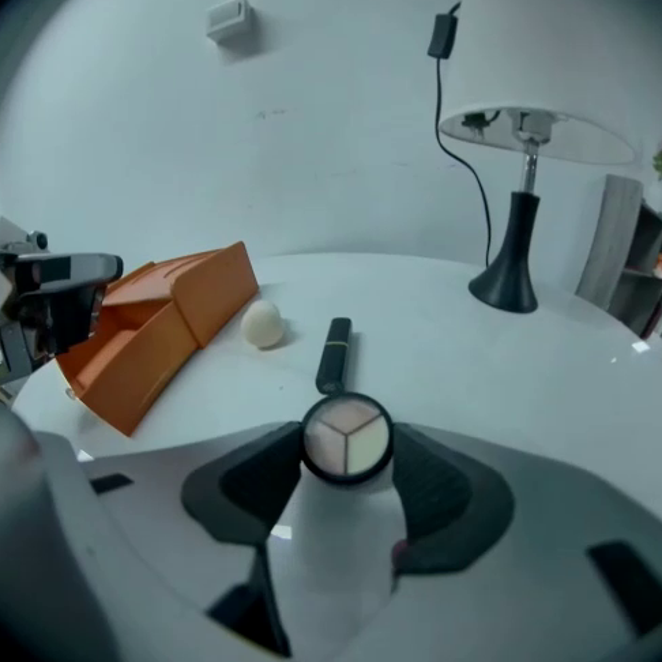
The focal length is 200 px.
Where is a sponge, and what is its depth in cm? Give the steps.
Pixel: (263, 326)
Edge pixels: (250, 303), (272, 347)
Span in pixels = √((272 - 250)² + (347 - 303)²) = 49 px
True span ≈ 4.8 cm
Distance = focal length · true span / span in pixels = 200 · 4.8 / 49 = 19.6 cm
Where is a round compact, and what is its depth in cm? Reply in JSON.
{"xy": [348, 440], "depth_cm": 9.7}
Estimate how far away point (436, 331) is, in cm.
20.2
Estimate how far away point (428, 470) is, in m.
0.064
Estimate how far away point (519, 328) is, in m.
0.192
